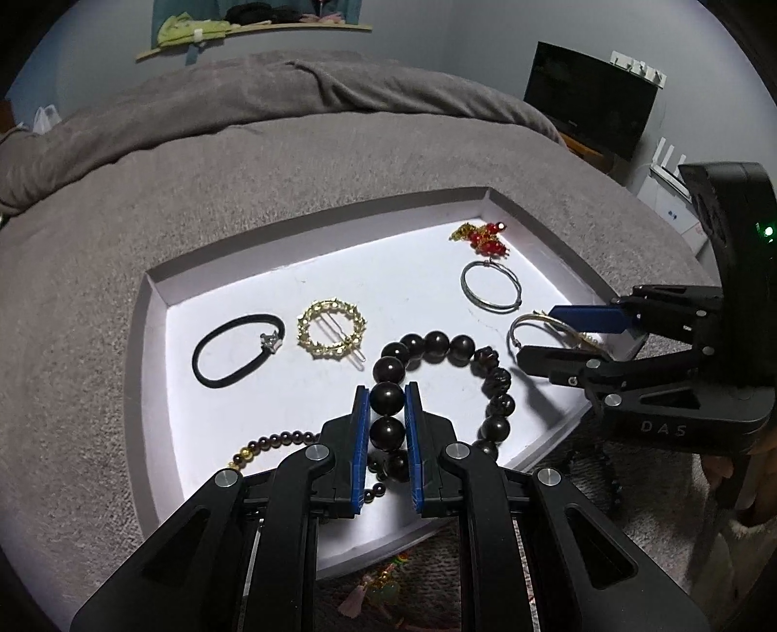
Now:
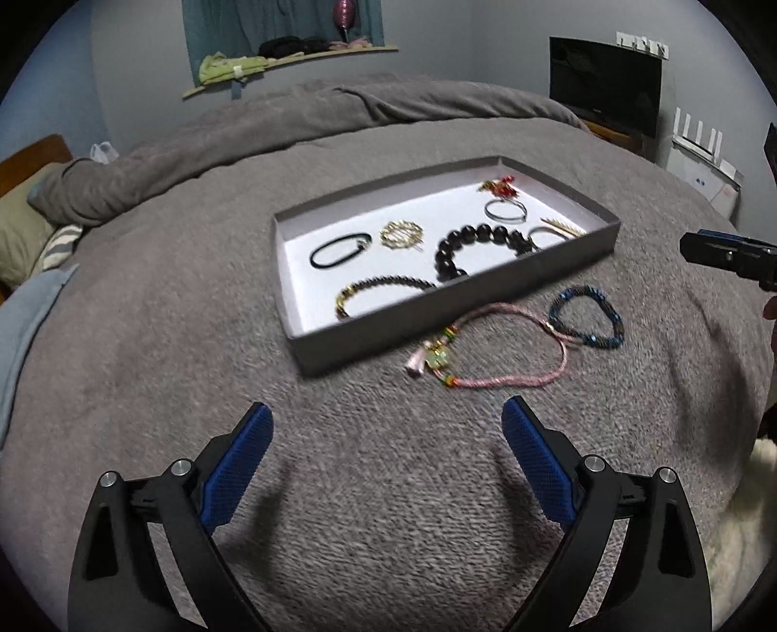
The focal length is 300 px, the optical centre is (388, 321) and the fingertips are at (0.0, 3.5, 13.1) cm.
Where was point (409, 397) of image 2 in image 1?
out of view
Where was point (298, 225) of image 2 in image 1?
[184, 284]
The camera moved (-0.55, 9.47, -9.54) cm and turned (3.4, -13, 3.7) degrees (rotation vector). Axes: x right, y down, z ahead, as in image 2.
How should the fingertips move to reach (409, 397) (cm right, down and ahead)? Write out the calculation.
In image 1: out of view, so can't triangulate
Estimated depth ≈ 15.8 cm
Right of the camera = (x − centre x) × depth ÷ focal length = (409 − 388) × 15.8 ÷ 300 = 1.1 cm
Down from the camera = (y − centre y) × depth ÷ focal length = (397 − 321) × 15.8 ÷ 300 = 4.0 cm
Offset = (right, down, depth) − fingertips = (1.1, 4.0, 15.8) − (0.0, 3.5, 13.1) = (1.1, 0.5, 2.7) cm
If I closed now, would that point be between the fingertips? no
